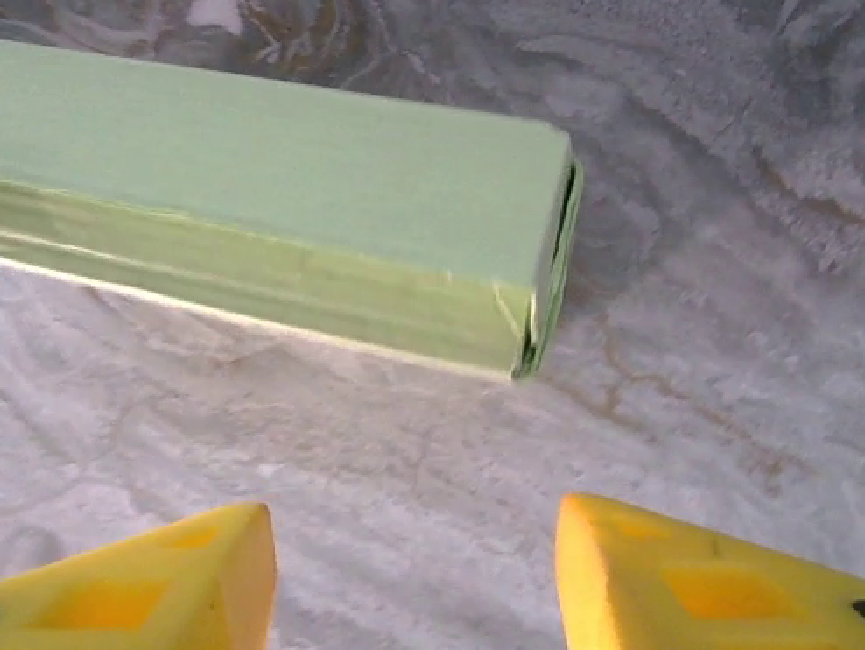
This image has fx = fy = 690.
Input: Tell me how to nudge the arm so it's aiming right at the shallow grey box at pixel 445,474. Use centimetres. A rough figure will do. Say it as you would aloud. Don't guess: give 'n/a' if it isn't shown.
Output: n/a
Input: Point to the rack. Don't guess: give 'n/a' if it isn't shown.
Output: n/a
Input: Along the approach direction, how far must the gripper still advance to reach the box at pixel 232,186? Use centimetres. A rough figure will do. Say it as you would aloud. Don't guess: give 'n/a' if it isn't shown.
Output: six centimetres
